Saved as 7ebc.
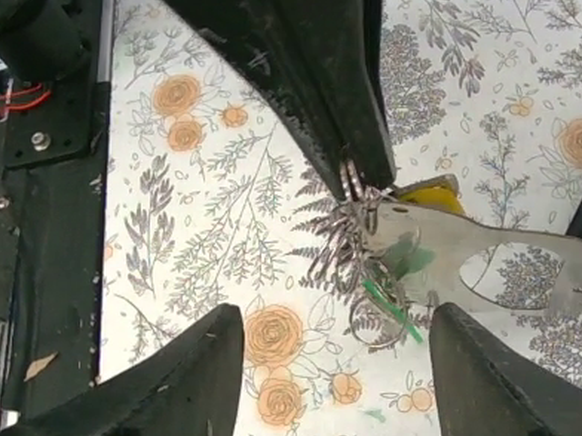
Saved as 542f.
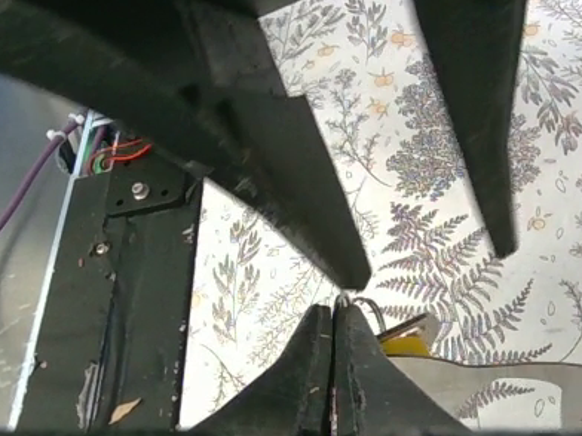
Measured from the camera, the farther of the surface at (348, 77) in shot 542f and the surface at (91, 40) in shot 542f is the surface at (348, 77) in shot 542f.
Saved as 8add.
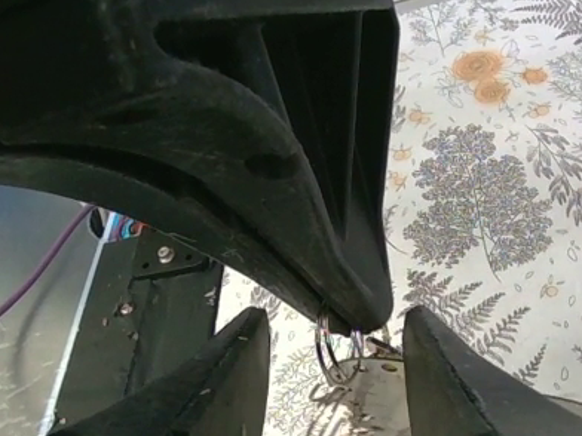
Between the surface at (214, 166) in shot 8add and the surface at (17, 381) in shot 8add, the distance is 48.4 centimetres.
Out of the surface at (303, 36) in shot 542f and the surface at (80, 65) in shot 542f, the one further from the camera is the surface at (303, 36) in shot 542f.
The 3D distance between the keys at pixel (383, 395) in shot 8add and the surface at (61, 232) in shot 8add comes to 51.5 centimetres.
